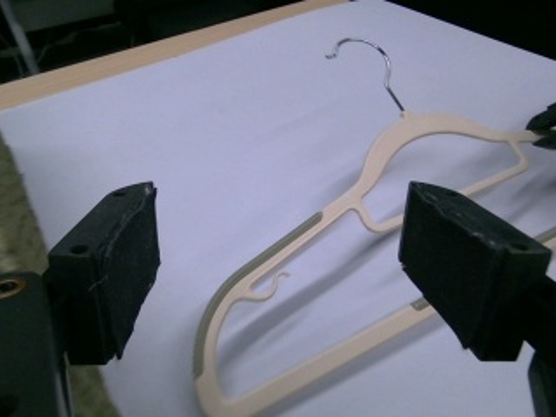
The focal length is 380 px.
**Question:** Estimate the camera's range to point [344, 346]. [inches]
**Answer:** ~9.1 inches

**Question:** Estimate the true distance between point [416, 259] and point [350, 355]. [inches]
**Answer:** ~5.8 inches

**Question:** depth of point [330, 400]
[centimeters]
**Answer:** ~21.0 centimeters

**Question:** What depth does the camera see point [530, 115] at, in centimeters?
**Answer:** ~43.4 centimeters

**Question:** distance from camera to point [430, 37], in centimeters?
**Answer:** ~56.8 centimeters

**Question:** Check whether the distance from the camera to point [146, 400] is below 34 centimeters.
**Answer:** Yes

